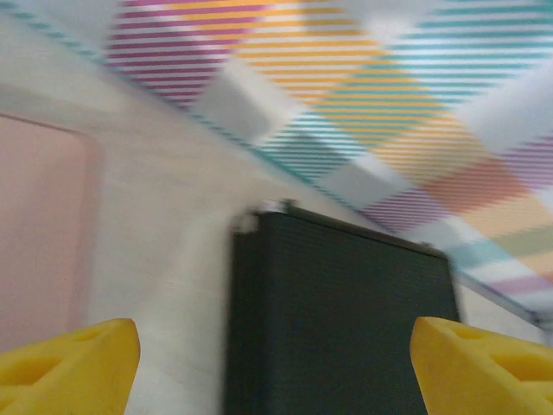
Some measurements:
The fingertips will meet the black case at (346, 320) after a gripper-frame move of 6 centimeters to the right, 14 centimeters down and 15 centimeters forward.
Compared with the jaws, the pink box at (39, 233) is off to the left.
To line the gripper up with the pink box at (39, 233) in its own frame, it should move 16 centimeters to the left and 5 centimeters down.
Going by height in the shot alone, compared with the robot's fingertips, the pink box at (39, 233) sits higher.
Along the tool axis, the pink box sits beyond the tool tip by 13 centimeters.
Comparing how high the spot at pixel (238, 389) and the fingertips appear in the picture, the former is lower.
